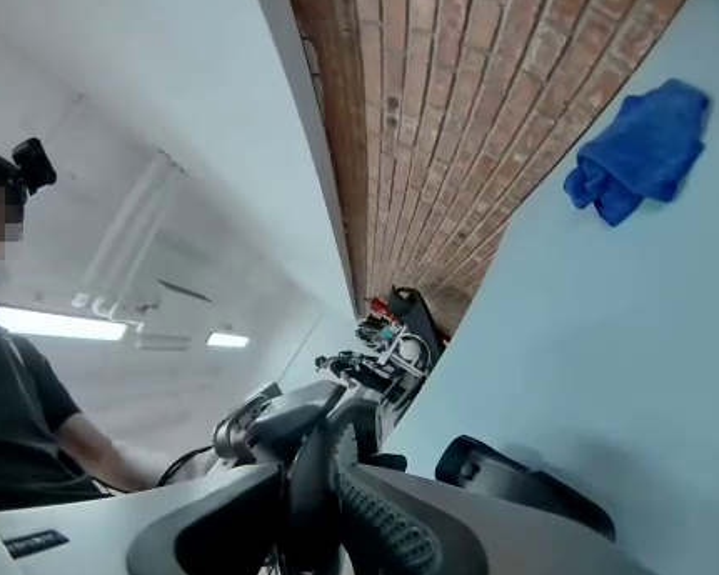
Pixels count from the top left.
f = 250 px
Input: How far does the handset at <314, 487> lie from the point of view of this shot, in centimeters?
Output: roughly 8.4 cm
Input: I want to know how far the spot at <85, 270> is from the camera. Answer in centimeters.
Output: roughly 119.6 cm
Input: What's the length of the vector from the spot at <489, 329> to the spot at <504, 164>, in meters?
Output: roughly 0.462 m
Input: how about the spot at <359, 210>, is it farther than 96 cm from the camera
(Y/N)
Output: Y
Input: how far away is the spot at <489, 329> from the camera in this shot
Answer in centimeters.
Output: roughly 46.1 cm
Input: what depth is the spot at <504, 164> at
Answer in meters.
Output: roughly 0.636 m
